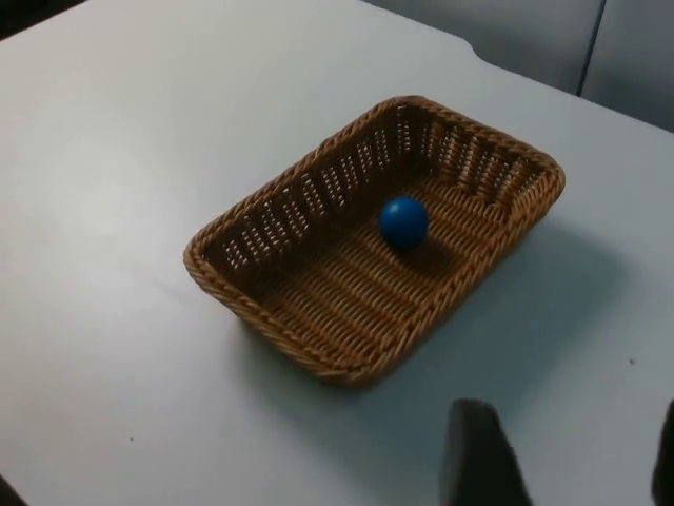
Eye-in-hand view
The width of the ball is 0.041 m.
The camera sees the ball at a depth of 0.544 m.
